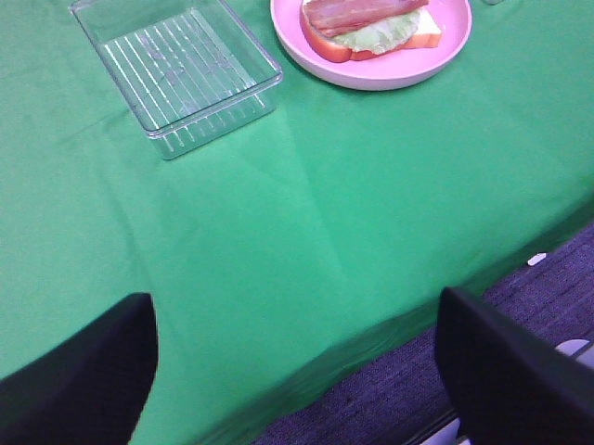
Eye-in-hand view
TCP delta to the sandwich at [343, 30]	right: 55 millimeters; up: 70 millimeters; forward: 396 millimeters
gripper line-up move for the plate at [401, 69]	right: 116 millimeters; up: 32 millimeters
